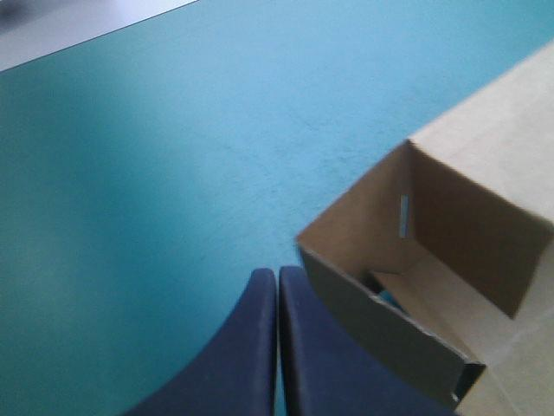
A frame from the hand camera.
> What is the true 3D distance from point column 254, row 31 to point column 402, row 98? Roughly is fine.
228 millimetres.
> What is the true 3D distance from point column 329, row 379 to point column 351, row 369? Roughly is fine.
5 millimetres.
> What is the true 3D distance from point column 241, row 259 to point column 119, row 81? Roughly is fine.
302 millimetres.
> Camera distance of point column 254, row 31? Roughly is fine.
607 millimetres.
